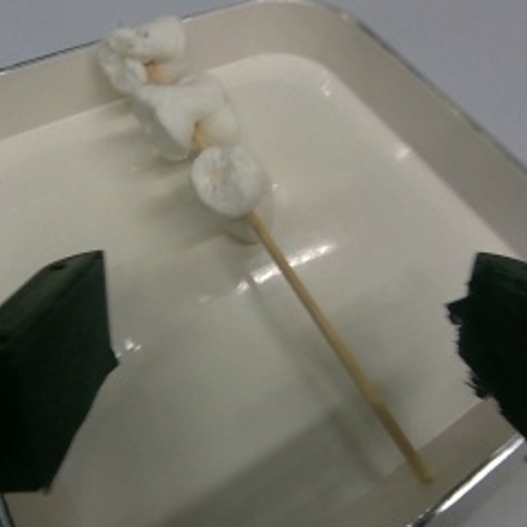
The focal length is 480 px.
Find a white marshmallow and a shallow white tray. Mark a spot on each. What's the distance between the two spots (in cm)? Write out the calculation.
White marshmallow: pixel (185, 106), depth: about 12.7 cm
Shallow white tray: pixel (233, 438), depth: about 10.8 cm
Offset in the image plane: about 8.3 cm
Depth offset = 12.7 - 10.8 = 1.9 cm
Total distance = sqrt(offset in the image plane^2 + depth offset^2) = sqrt(8.3^2 + 1.9^2) = 8.5 cm
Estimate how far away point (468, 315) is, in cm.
8.9
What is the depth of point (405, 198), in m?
0.148
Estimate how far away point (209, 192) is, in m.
0.117
